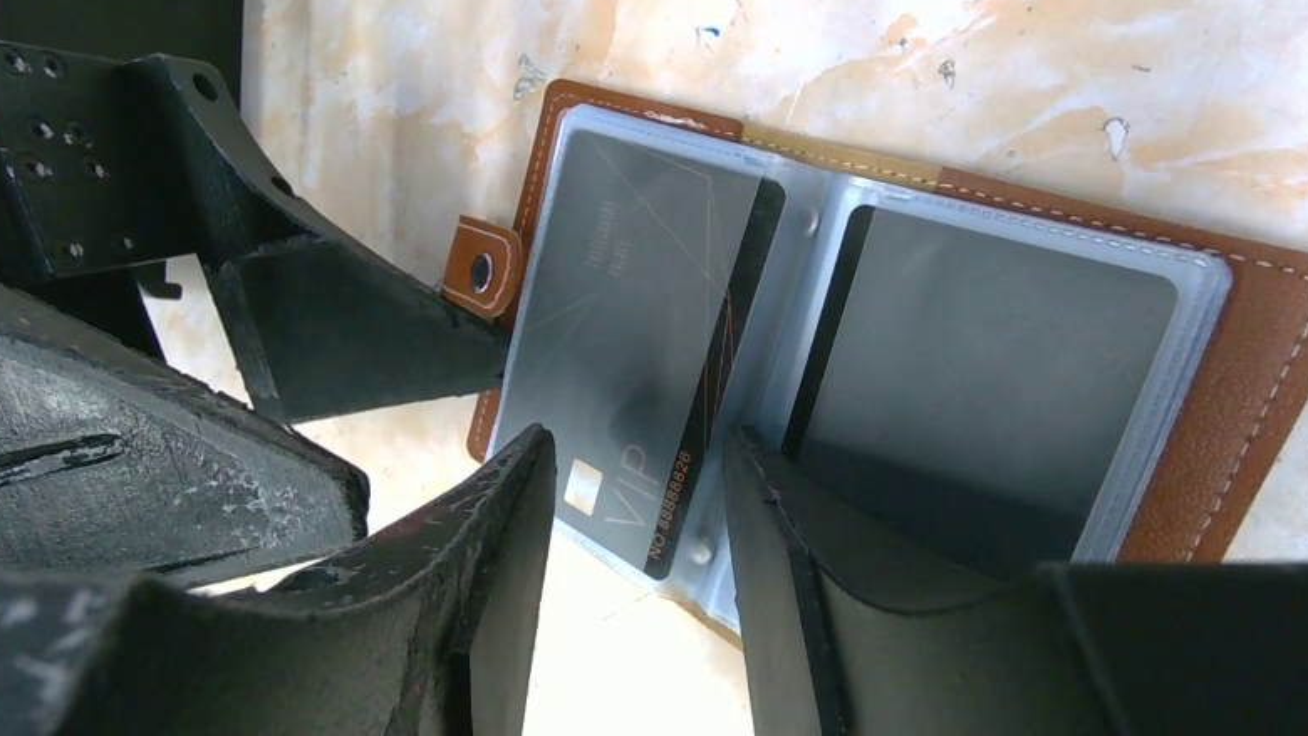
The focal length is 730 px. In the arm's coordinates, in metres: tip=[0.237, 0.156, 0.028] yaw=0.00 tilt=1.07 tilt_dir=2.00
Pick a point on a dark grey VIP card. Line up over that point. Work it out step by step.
Dark grey VIP card: pixel (648, 259)
Where the gripper would land: (657, 436)
Offset right in the picture ≈ -0.002 m
Offset up in the picture ≈ 0.037 m
Picture right, in the arm's axes = (cos(yaw), sin(yaw)) = (cos(0.00), sin(0.00)) = (1.000, 0.000)
Picture up, in the arm's axes = (-sin(yaw), cos(yaw)) = (0.000, 1.000)
Move = offset right * picture right + offset up * picture up = -0.002 * (1.000, 0.000) + 0.037 * (0.000, 1.000) = (-0.002, 0.037) m
New position = tip + move = (0.237, 0.156) + (-0.002, 0.037) = (0.235, 0.193) m
Distance to move = sqrt((-0.002)^2 + 0.037^2) = 0.037 m
Lined up already (within 0.02 m)? 0.037 >= 0.02, so no
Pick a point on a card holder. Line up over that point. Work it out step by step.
Card holder: pixel (1265, 326)
Where the gripper would land: (657, 436)
Offset right in the picture ≈ 0.101 m
Offset up in the picture ≈ 0.020 m
Picture right, in the arm's axes = (cos(yaw), sin(yaw)) = (cos(0.00), sin(0.00)) = (1.000, 0.000)
Picture up, in the arm's axes = (-sin(yaw), cos(yaw)) = (0.000, 1.000)
Move = offset right * picture right + offset up * picture up = 0.101 * (1.000, 0.000) + 0.020 * (0.000, 1.000) = (0.101, 0.020) m
New position = tip + move = (0.237, 0.156) + (0.101, 0.020) = (0.338, 0.176) m
Distance to move = sqrt(0.101^2 + 0.020^2) = 0.103 m
Lined up already (within 0.02 m)? 0.103 >= 0.02, so no
